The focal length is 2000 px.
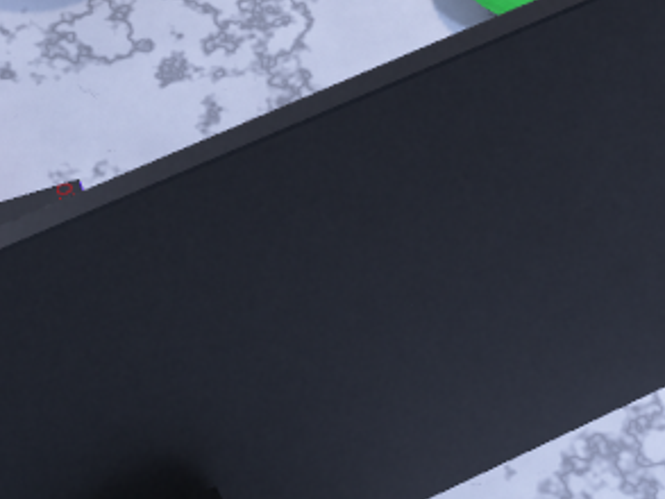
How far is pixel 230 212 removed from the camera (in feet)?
1.854

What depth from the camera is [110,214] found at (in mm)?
532

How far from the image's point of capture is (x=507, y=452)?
875 millimetres

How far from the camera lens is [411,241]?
0.643 metres

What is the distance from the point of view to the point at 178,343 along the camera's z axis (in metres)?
0.621

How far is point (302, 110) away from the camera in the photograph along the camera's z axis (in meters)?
0.545
